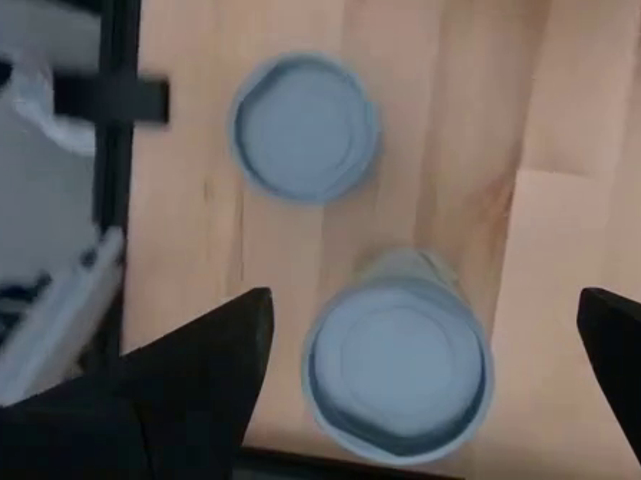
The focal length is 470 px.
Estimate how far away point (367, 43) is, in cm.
22.1
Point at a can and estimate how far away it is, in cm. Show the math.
Position in the image: (399, 366)
Opposite edges: (338, 296), (458, 442)
Size in pixels = sqrt((458 - 338)**2 + (442 - 296)**2) = 189 px
Actual size ~ 6.3 cm
Depth = focal length * actual size / size in pixels = 470 * 6.3 / 189 = 15.7 cm
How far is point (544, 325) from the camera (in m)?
0.229
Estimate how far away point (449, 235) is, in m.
0.228
